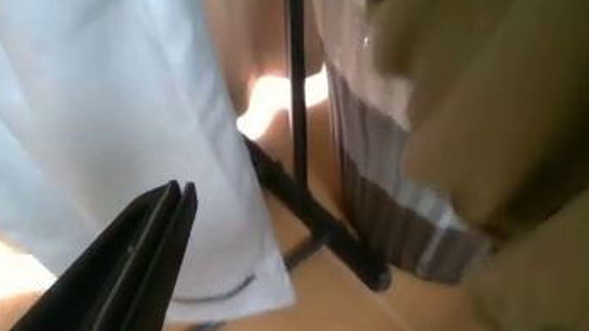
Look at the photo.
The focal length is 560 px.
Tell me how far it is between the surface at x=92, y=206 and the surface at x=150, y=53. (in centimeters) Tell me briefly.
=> About 12.6 centimetres, straight-line.
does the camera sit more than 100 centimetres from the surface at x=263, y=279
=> No
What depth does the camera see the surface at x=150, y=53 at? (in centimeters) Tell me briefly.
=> Somewhere near 27.7 centimetres.
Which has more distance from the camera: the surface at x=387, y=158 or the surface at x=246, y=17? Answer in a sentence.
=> It would be the surface at x=246, y=17.
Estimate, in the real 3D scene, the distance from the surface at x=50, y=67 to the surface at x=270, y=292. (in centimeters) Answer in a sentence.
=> I get 33.4 centimetres.
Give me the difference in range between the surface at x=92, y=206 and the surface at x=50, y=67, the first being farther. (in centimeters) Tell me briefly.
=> Roughly 9.3 centimetres farther from the camera.
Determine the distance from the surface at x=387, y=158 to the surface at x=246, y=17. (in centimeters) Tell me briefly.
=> Estimated: 34.9 centimetres.
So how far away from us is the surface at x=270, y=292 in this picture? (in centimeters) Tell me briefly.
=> Depth: 54.0 centimetres.
